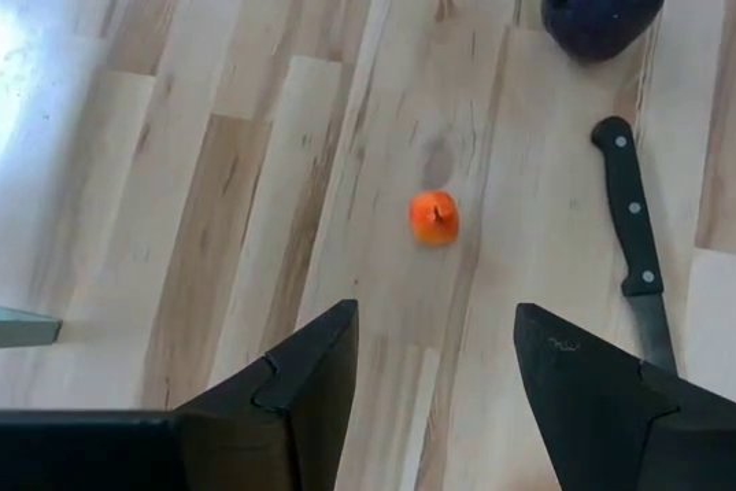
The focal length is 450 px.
What's the actual width across the tiny orange-red fruit? 2.7 cm.
